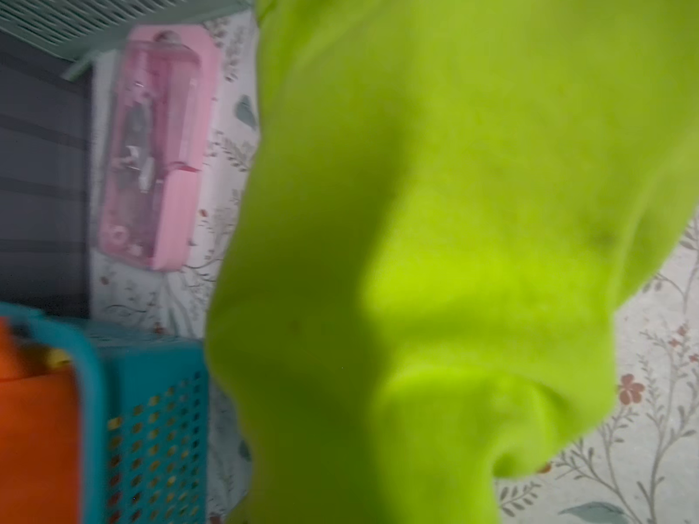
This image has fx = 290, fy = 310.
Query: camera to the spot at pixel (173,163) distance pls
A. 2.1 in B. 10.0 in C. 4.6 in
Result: B
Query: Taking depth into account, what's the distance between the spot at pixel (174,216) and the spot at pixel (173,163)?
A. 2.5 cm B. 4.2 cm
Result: B
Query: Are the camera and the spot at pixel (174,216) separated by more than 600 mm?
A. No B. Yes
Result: A
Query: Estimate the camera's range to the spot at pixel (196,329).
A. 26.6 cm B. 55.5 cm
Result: A
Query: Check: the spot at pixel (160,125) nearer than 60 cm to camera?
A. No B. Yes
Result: B
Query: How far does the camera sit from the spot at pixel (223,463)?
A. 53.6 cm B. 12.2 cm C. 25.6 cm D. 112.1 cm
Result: C
